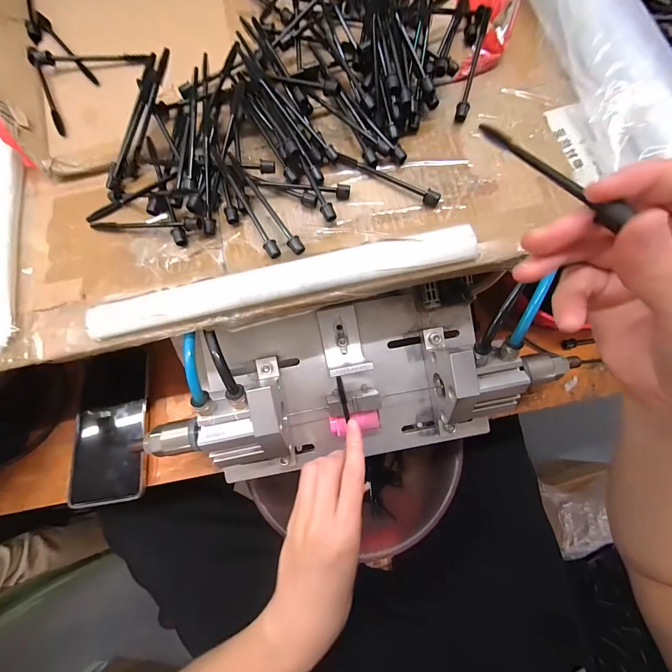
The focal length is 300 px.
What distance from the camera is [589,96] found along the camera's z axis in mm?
247

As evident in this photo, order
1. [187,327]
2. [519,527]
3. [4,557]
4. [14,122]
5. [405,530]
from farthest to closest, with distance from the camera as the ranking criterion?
[4,557], [405,530], [519,527], [14,122], [187,327]

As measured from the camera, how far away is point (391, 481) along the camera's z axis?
1.855 feet

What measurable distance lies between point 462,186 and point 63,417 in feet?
1.56

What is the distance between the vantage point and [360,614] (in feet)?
1.44

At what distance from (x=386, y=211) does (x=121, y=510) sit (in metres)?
0.47

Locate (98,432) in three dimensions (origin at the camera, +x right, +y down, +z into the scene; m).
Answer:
(-0.259, 0.105, 0.331)

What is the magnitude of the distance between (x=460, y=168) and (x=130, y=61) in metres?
0.31

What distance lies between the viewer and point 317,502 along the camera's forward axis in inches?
8.98

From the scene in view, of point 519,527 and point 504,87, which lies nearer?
point 504,87

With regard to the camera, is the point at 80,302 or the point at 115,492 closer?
the point at 80,302

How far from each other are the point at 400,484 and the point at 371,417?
0.34 metres

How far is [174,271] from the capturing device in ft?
0.80

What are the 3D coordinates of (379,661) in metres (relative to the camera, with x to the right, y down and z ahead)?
(0.057, 0.434, 0.405)

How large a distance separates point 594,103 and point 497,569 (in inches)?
20.10

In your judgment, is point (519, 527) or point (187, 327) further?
point (519, 527)

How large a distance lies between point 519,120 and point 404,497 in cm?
54.8

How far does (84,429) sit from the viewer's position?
1.088ft

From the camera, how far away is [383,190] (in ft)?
0.82

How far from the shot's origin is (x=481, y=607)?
385 mm

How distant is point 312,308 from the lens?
23.9 centimetres

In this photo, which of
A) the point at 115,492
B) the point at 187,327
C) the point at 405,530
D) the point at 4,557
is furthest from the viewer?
the point at 4,557

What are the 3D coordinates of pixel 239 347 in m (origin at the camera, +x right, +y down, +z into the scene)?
(-0.098, 0.011, 0.309)
